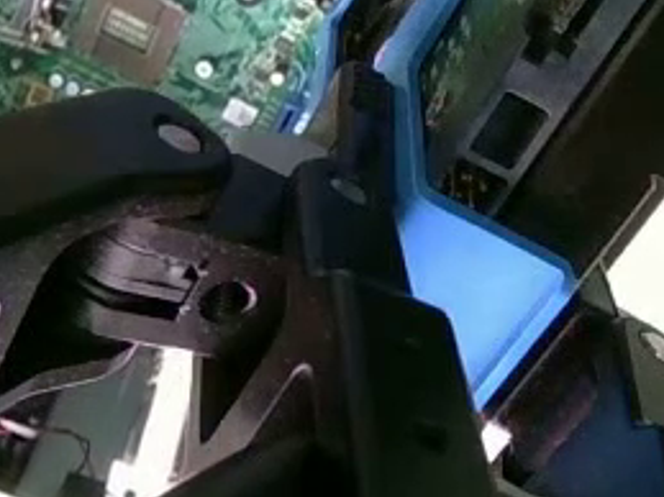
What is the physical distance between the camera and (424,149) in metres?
0.146

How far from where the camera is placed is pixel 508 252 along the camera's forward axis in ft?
0.428

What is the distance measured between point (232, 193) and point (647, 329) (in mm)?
57

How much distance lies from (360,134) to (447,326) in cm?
5.1

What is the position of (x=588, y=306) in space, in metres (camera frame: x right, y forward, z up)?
(0.034, 0.134, -0.008)

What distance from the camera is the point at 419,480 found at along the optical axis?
0.256ft

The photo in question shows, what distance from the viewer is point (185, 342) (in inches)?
4.42

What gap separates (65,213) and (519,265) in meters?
0.062

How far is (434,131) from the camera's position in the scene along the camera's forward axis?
5.87 inches

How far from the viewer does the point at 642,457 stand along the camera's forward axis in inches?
4.16

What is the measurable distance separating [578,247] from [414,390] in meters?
0.060

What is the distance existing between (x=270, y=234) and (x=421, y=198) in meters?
0.023

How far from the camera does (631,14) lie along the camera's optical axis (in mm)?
123

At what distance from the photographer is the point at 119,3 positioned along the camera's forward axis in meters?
0.423

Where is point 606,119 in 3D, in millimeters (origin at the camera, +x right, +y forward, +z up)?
(36, 130, 17)

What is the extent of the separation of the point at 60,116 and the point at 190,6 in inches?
13.05

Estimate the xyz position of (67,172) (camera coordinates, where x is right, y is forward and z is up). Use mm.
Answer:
(-25, 97, 7)

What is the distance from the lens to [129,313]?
0.356ft
